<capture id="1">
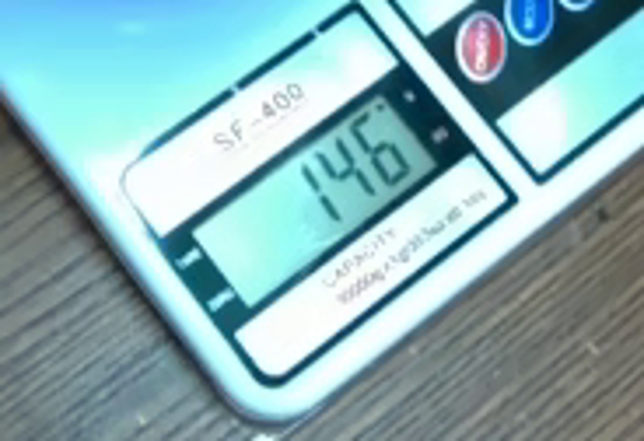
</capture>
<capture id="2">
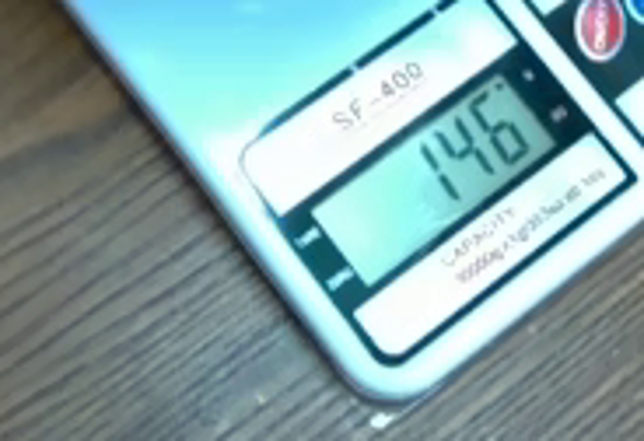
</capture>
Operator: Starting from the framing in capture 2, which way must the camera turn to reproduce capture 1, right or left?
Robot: right
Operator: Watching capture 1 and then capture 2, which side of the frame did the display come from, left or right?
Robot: left
